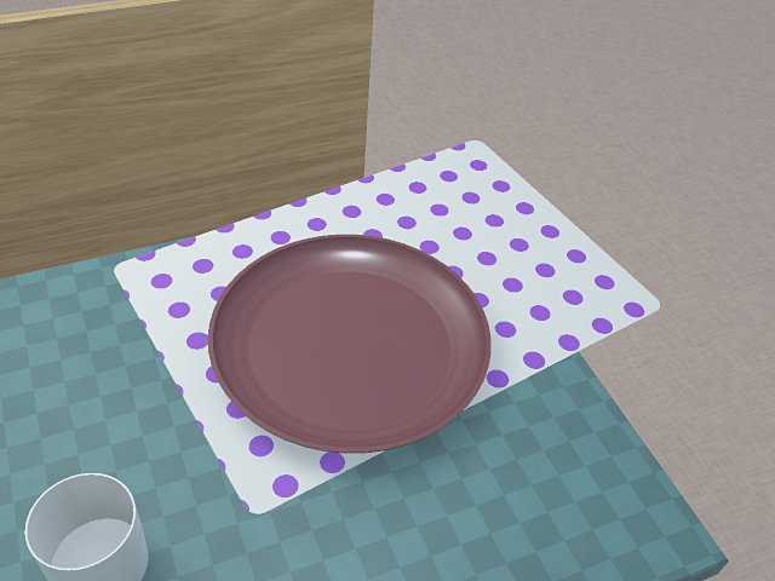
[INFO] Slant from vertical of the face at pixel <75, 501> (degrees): 1 degree
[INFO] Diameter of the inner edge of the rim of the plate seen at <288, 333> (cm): 26.3 cm
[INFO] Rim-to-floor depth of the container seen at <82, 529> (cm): 6.7 cm
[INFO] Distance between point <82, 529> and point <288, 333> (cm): 25.9 cm
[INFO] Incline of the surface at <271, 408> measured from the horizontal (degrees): 20 degrees
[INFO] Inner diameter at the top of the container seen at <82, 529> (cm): 7.3 cm
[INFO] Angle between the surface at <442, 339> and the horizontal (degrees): 1 degree
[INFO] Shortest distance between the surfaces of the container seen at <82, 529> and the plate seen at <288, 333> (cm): 12.4 cm
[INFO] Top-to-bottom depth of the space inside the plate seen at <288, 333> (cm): 2.0 cm
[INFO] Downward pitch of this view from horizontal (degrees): 47 degrees
